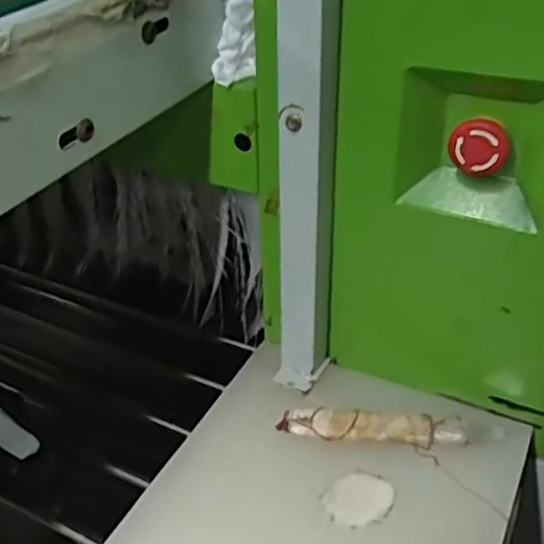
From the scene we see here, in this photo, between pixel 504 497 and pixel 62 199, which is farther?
pixel 62 199

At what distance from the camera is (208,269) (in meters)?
0.649

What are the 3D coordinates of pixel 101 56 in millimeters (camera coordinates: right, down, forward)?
(-98, -125, 394)

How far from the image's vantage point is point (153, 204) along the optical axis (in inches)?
25.35

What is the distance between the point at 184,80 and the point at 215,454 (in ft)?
0.918

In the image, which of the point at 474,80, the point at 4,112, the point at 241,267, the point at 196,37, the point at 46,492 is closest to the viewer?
the point at 4,112

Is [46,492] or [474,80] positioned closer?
[474,80]

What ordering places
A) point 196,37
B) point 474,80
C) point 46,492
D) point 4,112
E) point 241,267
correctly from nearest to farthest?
point 4,112
point 474,80
point 196,37
point 46,492
point 241,267

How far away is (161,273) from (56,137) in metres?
0.338

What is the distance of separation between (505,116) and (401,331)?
0.185m

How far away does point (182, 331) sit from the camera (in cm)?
73.9

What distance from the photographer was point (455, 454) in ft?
1.689

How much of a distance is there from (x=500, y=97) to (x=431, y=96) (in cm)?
4.3

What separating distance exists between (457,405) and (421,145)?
20.8cm

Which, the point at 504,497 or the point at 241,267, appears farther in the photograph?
the point at 241,267

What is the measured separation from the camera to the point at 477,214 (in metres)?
0.479

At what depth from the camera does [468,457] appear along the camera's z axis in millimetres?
513

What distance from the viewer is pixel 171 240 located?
66.2cm

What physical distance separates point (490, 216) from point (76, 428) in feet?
1.285

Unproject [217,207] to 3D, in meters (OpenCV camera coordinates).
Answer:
(-0.048, -0.056, 0.600)

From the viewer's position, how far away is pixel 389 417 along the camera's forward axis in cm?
53.5

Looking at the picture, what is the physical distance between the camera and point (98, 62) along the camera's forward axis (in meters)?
0.393

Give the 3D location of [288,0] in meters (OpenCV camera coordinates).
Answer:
(0.010, -0.166, 0.424)
